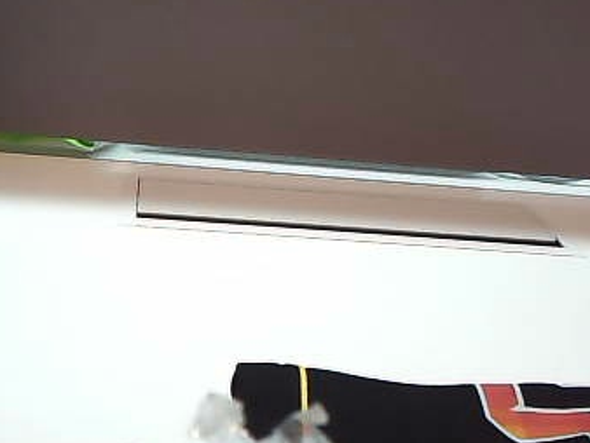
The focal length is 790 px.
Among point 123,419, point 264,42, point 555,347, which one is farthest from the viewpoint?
point 264,42

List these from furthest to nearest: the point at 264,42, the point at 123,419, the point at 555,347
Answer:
the point at 264,42
the point at 555,347
the point at 123,419

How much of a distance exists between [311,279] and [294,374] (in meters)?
0.161

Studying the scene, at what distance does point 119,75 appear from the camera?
698 mm

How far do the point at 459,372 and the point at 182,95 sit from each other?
0.362m

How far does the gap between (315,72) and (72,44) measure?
0.722 feet

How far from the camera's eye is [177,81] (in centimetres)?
70.8

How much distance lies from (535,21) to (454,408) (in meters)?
0.420

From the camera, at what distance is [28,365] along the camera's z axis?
0.436 meters

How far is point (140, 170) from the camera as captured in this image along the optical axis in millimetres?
739

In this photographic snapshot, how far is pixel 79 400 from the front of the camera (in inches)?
16.38

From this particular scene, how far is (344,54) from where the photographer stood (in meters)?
0.720

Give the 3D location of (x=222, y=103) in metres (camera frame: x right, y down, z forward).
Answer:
(-0.067, -0.109, 0.725)

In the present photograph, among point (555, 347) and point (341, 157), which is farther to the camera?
point (341, 157)

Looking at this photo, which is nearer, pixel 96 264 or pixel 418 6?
pixel 96 264

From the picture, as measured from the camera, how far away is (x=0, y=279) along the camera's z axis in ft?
1.693

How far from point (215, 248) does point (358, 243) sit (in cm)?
12.3

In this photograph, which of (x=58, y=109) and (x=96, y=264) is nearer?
(x=96, y=264)

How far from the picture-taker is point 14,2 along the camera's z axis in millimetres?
653

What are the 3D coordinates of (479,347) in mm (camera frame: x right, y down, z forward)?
(118, 81, 530)

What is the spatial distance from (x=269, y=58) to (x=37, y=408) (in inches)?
16.01

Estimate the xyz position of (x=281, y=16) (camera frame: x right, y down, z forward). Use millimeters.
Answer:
(-11, -182, 694)

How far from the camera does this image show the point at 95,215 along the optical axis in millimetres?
632
